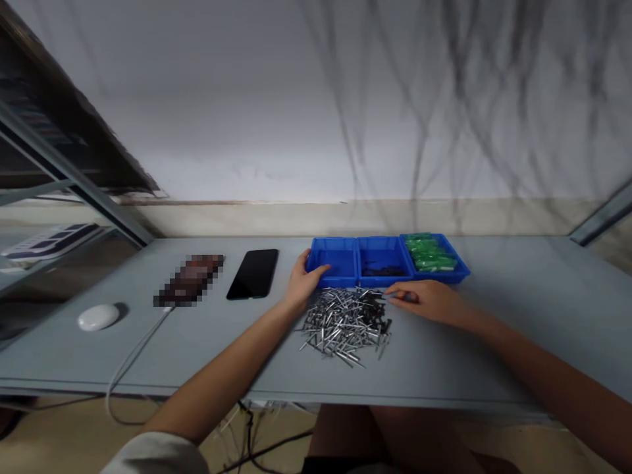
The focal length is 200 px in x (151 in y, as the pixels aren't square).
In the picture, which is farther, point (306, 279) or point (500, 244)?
point (500, 244)

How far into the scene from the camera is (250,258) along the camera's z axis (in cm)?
48.8

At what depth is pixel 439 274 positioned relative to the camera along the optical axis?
1.115 feet

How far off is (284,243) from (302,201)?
0.159 m

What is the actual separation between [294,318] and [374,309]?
133 millimetres

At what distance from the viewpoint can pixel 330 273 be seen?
0.417m

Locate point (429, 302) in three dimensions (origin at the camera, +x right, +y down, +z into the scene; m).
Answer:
(0.168, 0.127, 0.288)

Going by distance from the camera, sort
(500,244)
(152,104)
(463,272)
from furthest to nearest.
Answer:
(500,244), (152,104), (463,272)

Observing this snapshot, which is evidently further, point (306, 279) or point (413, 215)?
point (413, 215)

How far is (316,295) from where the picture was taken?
37.9 centimetres

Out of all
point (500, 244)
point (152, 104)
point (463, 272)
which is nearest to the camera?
point (463, 272)

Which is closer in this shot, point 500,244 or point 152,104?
point 152,104

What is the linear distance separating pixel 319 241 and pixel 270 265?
128mm

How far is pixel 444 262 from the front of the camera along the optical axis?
13.17 inches

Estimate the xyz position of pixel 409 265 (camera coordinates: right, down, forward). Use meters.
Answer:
(0.173, 0.068, 0.359)

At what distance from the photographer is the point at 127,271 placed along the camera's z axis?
1.759 feet

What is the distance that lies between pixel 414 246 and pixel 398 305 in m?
0.165

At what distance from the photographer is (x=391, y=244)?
0.455 m

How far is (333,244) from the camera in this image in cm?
46.6

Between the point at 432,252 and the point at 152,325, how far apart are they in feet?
1.738

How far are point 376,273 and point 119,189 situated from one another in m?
0.674

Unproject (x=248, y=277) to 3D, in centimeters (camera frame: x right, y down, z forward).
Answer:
(-13.7, 11.0, 43.8)

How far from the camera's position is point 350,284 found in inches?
14.44
